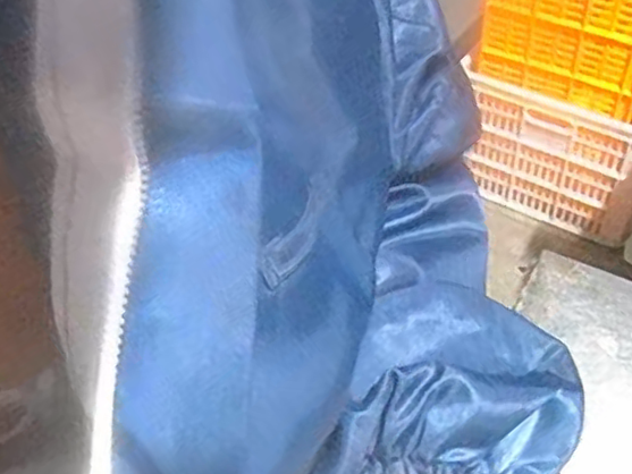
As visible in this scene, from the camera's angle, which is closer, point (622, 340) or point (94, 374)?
point (94, 374)

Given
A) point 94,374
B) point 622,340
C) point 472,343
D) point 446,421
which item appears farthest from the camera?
point 622,340

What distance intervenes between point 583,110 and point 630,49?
0.15 meters

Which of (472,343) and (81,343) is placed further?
(472,343)

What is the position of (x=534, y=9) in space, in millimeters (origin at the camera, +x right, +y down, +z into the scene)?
(387, -400, 1211)

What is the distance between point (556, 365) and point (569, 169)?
1.18m

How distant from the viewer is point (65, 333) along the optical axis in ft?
0.42

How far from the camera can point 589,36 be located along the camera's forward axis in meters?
1.20

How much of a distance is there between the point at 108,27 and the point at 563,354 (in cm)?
23.2

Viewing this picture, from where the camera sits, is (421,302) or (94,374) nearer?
(94,374)

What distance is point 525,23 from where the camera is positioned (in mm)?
1253

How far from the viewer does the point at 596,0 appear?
1.15 meters

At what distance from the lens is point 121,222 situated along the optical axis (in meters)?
0.12

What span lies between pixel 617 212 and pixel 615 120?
20.6cm

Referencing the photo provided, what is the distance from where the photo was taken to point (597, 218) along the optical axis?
4.578ft

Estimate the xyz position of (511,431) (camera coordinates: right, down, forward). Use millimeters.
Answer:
(72, 71, 255)

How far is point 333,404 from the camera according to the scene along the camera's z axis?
0.694 feet

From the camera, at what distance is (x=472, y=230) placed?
1.118ft

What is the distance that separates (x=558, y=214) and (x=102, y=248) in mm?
1443

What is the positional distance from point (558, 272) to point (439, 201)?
0.17 m

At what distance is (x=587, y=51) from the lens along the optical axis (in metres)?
1.22

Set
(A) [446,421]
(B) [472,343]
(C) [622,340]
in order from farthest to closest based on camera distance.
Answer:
(C) [622,340] > (B) [472,343] > (A) [446,421]

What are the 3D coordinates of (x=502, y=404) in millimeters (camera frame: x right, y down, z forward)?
(68, 61, 254)
